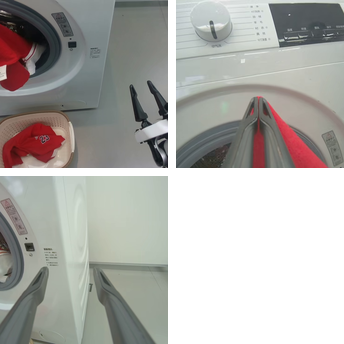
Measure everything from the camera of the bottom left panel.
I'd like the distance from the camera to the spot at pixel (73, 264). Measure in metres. about 0.331 m
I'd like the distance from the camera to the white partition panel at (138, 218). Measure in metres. about 0.807 m
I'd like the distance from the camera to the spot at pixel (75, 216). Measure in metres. about 0.343 m
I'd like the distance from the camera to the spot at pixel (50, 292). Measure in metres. about 0.311 m
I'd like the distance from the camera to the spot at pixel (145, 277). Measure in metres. about 0.940 m
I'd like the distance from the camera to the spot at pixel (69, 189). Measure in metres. about 0.270 m
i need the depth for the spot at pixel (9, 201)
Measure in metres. about 0.231 m
